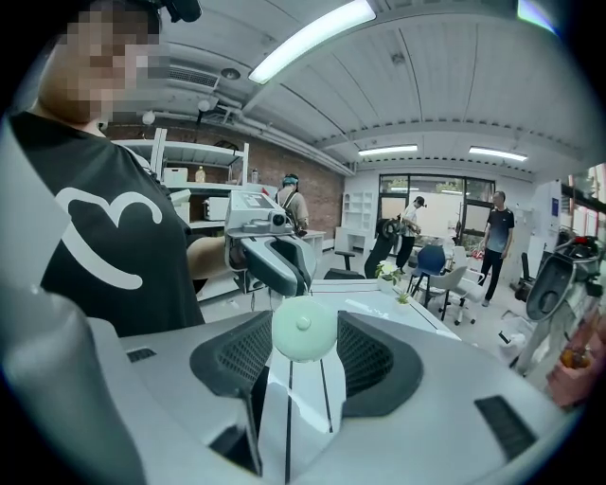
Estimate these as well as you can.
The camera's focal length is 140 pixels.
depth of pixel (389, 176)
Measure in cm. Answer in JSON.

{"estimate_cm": 390.6}

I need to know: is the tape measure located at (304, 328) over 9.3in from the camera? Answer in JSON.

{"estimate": false}

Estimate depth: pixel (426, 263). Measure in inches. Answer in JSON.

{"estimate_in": 67.8}

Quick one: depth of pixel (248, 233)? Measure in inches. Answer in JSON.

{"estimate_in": 7.5}

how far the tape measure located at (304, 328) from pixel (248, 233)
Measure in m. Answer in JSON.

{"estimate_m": 0.142}

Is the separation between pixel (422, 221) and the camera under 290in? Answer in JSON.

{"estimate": true}

